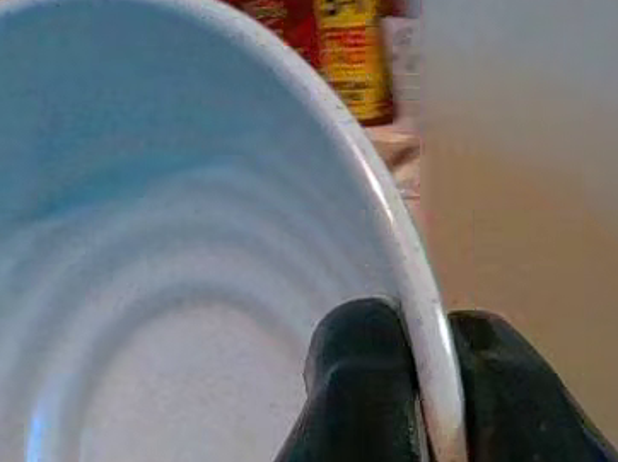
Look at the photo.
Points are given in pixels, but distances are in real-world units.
How much distance lies between point (364,372) and point (57,449), point to point? Use a full sentence.
Between point (364,372) and point (57,449), the distance is 10.7 cm.

How far away does point (364,372) sit from the point where this was shot? Use a full sentence.
Seen from the camera, point (364,372) lies at a depth of 7.0 cm.

Estimate the camera's range to point (57,449). Use a full sentence.
The camera's distance to point (57,449) comes out to 15.2 cm.

How far does point (163,116) lie from the point of view of this shot? Use a full sentence.
Point (163,116) is at a depth of 12.9 cm.

What's the depth of point (11,118) in this frame? Use a full sentence.
Looking through the camera, point (11,118) is about 13.9 cm away.

Report the depth value at point (222,317). Use a full sentence.
The camera depth at point (222,317) is 13.5 cm.

